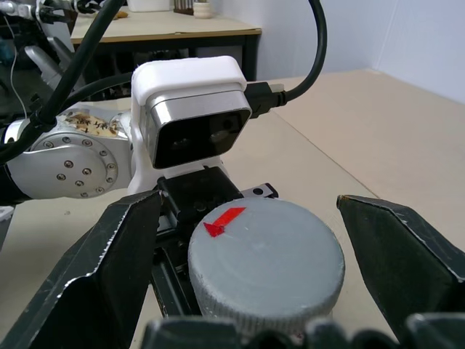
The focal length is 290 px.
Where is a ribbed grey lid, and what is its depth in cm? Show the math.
Position in the image: (270, 274)
Endpoints: (189, 267), (344, 264)
Size in the image = √((344 - 189)² + (267 - 264)²) = 155 px
Physical size ≈ 4.2 cm
Depth = focal length · physical size / size in the image = 290 · 4.2 / 155 = 7.9 cm
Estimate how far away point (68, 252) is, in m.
0.062
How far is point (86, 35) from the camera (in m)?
0.113
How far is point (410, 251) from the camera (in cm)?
6.7
